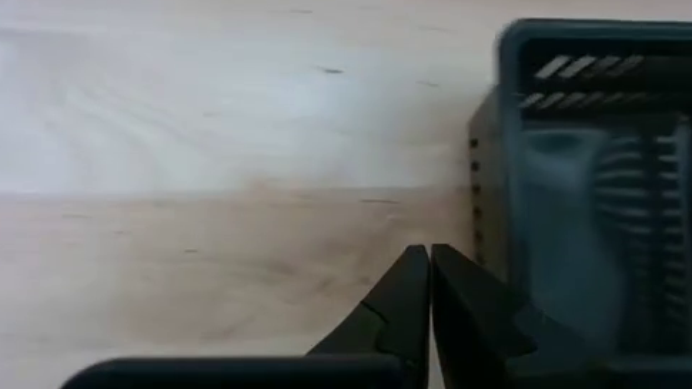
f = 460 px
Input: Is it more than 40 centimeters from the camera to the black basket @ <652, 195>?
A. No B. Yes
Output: A. No
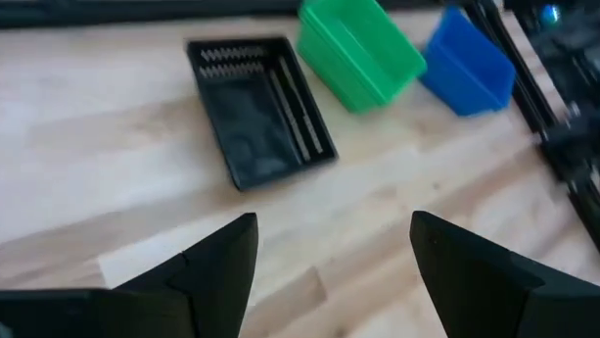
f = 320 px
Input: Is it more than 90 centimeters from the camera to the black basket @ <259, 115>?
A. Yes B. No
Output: B. No
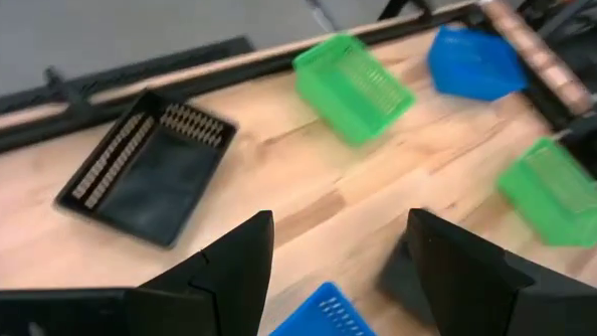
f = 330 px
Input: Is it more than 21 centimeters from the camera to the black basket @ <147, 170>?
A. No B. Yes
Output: B. Yes
